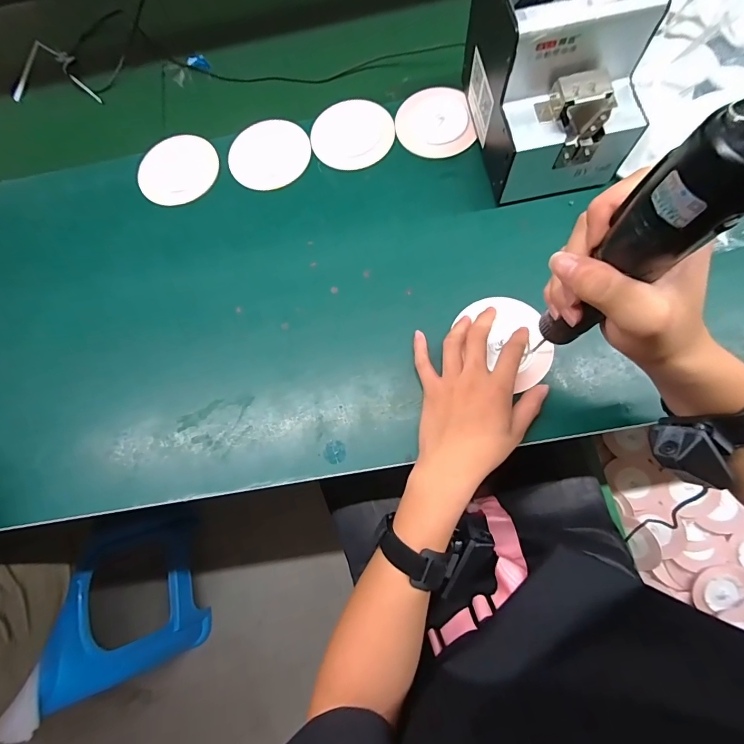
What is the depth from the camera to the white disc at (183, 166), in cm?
49.2
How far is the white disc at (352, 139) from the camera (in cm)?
48.1
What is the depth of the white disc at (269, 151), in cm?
48.5
